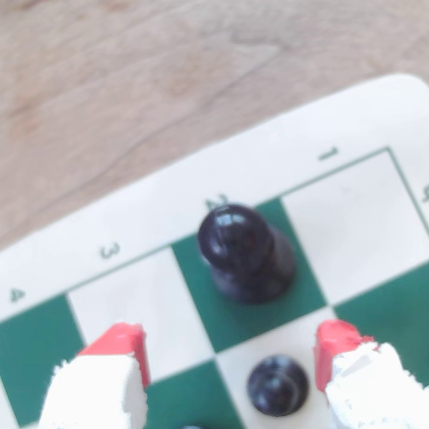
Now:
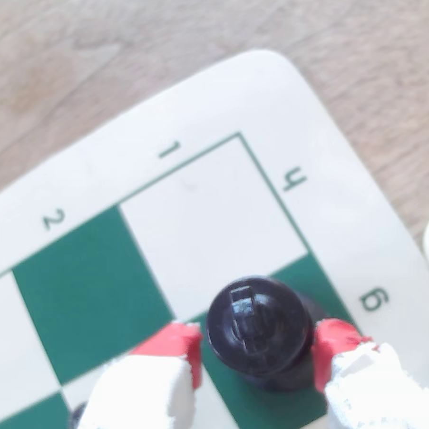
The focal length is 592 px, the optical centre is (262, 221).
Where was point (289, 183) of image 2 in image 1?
[427, 196]
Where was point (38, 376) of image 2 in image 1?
[193, 344]
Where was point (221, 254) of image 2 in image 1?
[369, 249]
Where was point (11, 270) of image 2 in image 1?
[171, 246]
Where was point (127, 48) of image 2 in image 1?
[285, 51]
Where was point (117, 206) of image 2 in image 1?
[279, 198]
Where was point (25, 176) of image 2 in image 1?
[185, 159]
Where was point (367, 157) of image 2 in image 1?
out of view
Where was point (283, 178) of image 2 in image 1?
[422, 191]
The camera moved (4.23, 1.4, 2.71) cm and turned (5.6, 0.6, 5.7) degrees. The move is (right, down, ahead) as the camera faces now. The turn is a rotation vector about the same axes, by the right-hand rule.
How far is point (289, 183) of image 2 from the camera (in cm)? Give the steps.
Same point in image 1: (427, 196)
Lens distortion: too large to triangulate
Depth by eye ≈ 15.1 cm
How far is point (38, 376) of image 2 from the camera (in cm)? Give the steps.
Same point in image 1: (193, 344)
Lens distortion: too large to triangulate
Depth by eye ≈ 14.3 cm
